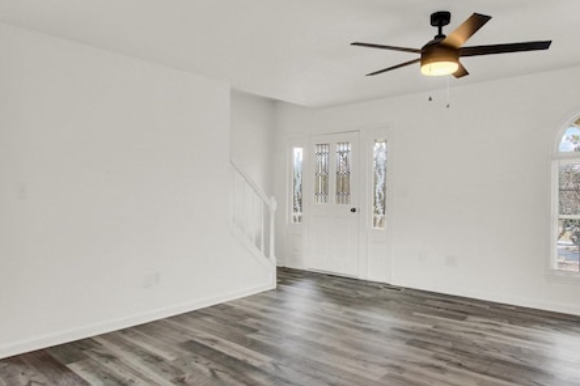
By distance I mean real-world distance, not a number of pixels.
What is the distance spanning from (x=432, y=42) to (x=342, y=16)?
69 cm

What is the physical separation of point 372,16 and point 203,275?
3.17 meters

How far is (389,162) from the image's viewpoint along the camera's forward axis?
590 centimetres

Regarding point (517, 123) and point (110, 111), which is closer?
point (110, 111)

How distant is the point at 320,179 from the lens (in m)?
6.71

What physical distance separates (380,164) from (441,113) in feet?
3.58

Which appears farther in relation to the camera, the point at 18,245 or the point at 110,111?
the point at 110,111

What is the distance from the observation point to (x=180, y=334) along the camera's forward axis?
3.72 metres

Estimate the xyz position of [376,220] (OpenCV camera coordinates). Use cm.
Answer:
(126, 40, 607)

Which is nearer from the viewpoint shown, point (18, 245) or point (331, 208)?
point (18, 245)

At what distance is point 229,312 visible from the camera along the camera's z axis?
4.45 metres

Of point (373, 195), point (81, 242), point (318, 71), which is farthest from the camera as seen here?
point (373, 195)

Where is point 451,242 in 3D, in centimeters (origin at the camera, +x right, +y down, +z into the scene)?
(207, 64, 535)

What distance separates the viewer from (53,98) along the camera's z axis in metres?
3.46

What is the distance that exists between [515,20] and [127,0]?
287cm

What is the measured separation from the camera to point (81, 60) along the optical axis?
365 centimetres

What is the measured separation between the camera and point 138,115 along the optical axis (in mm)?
4050

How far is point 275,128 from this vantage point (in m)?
7.24

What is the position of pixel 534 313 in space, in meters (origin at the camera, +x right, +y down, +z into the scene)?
(2.66, 1.31, 4.53)

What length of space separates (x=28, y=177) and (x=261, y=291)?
3.01 metres

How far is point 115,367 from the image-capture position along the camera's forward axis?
2.99 m

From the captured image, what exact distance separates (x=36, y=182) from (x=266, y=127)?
4255 millimetres

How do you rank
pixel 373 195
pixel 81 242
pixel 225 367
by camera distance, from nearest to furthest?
1. pixel 225 367
2. pixel 81 242
3. pixel 373 195
